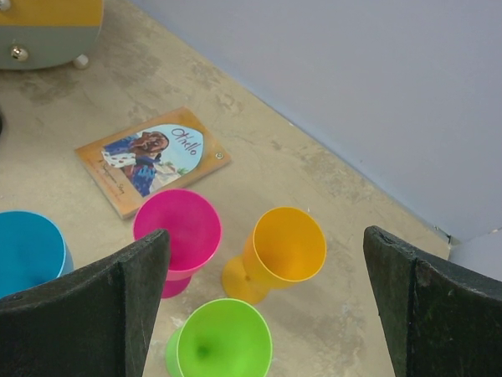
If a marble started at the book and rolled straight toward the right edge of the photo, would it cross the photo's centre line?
yes
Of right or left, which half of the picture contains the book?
left
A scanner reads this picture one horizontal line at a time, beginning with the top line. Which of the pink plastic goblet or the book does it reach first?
the book
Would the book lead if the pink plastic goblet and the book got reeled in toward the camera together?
no
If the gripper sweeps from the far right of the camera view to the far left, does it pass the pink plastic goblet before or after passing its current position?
after
